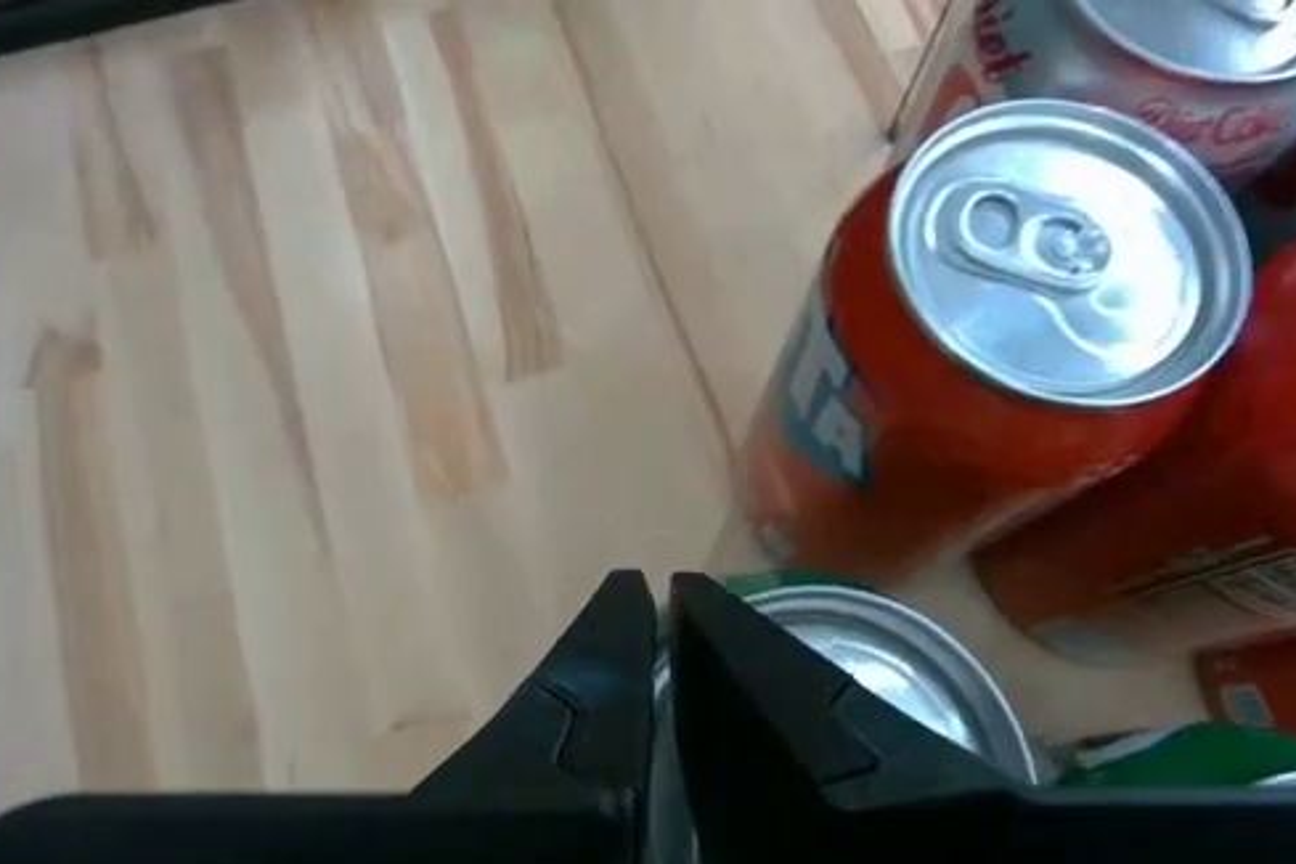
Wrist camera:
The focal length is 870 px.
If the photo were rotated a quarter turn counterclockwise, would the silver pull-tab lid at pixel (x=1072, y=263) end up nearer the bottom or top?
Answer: top
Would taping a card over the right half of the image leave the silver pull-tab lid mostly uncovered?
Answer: no
